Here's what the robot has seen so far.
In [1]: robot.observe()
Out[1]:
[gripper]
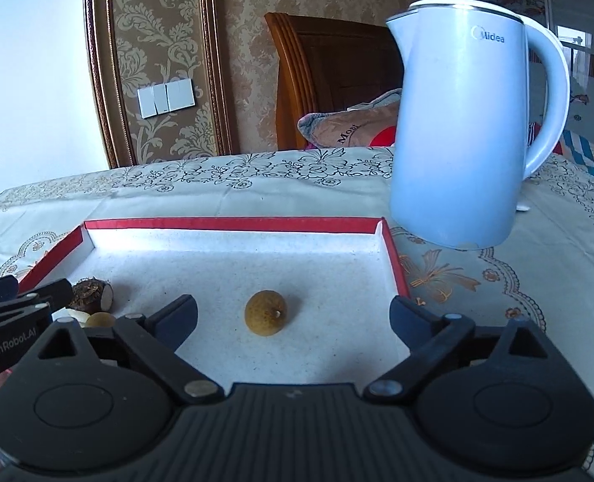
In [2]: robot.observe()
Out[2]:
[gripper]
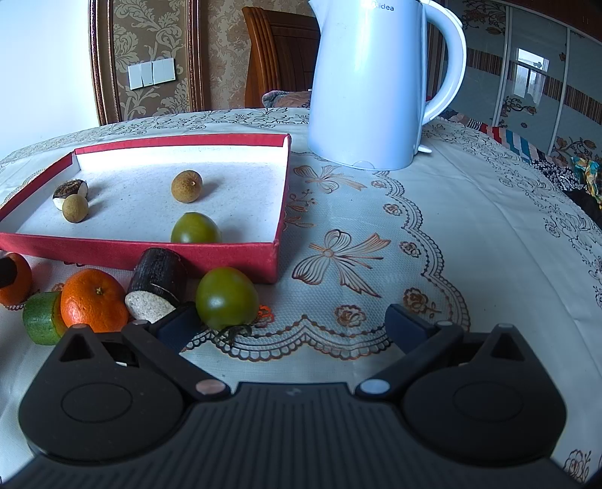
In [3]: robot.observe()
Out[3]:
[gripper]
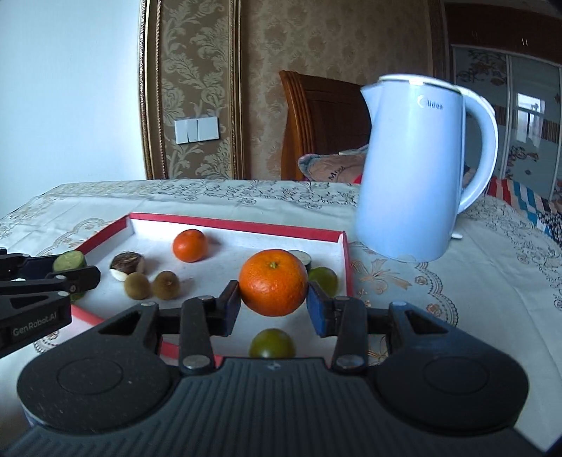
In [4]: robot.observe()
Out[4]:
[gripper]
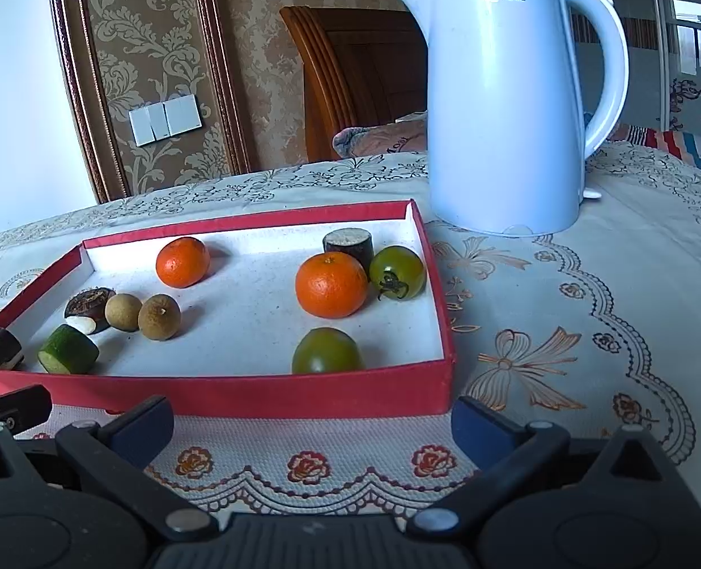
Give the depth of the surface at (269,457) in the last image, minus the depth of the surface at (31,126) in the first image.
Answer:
-17.6 inches.
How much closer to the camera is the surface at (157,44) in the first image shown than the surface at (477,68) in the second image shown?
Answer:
62.7 inches.
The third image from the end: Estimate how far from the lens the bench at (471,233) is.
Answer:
8.8 inches.
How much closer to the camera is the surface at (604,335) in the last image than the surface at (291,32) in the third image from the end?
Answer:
32.7 inches.
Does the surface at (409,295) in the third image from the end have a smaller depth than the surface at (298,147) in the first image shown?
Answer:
Yes.
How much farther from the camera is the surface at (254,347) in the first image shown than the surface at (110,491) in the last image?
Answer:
5.7 inches.
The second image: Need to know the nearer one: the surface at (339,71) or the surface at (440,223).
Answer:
The surface at (440,223).
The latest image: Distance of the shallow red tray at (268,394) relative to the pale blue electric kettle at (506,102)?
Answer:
11.1 inches.
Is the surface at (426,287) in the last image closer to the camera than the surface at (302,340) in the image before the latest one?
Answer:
No.
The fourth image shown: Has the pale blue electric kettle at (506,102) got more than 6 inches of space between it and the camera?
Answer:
Yes.
